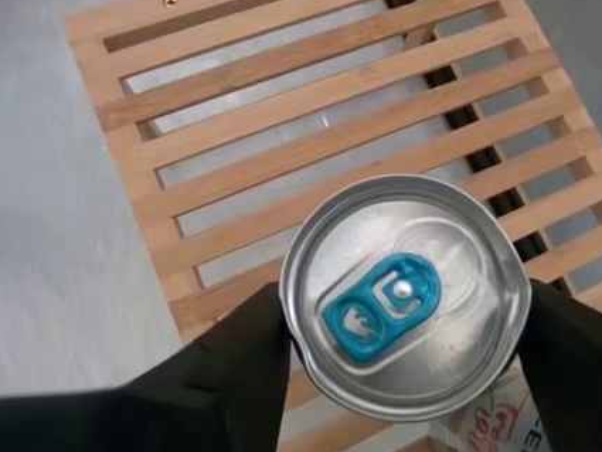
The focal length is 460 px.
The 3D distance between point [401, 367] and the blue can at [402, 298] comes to 1.4 cm.
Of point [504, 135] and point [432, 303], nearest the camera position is point [432, 303].
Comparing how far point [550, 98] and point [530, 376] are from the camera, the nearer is point [530, 376].
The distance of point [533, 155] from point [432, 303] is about 19.5 cm.
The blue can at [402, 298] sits 9.2 cm from the camera.
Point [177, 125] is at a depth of 26.5 cm.
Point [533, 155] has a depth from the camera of 24.6 cm.
